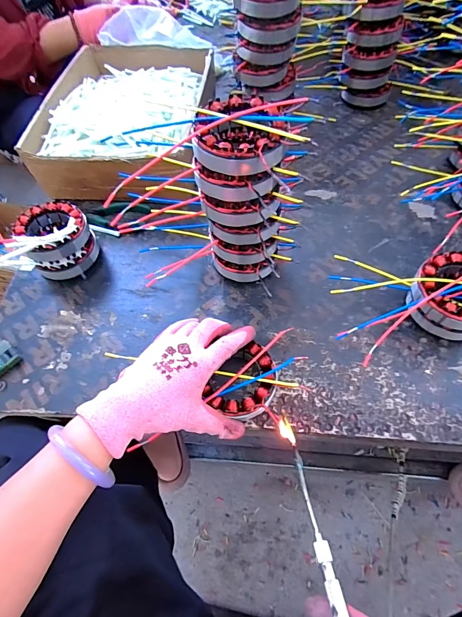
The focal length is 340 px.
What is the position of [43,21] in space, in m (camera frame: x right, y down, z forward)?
(-0.384, -0.587, 0.704)

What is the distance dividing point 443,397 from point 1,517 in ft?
1.348

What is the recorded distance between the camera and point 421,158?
0.560 m

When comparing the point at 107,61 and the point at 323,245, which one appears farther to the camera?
the point at 107,61

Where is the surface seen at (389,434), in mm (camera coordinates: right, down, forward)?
(160, 127, 347)

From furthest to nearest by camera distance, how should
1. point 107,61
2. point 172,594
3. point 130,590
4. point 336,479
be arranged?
point 336,479, point 107,61, point 172,594, point 130,590

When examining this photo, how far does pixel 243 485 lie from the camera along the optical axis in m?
0.835

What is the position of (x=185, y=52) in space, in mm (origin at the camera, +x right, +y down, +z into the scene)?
(-87, -492, 663)

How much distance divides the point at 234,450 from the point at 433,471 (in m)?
0.394

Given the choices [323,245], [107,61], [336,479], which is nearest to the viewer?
[323,245]

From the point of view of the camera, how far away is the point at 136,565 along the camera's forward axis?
328 millimetres

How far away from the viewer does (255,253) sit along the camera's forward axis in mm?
407

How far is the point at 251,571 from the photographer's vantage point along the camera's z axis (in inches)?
29.46

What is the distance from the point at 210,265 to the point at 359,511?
0.686m

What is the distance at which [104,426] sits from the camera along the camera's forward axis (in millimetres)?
274

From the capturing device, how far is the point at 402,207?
50.8 cm

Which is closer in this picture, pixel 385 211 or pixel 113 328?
pixel 113 328

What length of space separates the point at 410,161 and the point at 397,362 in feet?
1.187

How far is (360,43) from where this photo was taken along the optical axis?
0.571 metres

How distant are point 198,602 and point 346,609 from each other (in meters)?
0.195

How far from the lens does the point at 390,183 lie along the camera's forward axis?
537 mm

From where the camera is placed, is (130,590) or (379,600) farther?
(379,600)

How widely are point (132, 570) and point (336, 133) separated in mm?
692
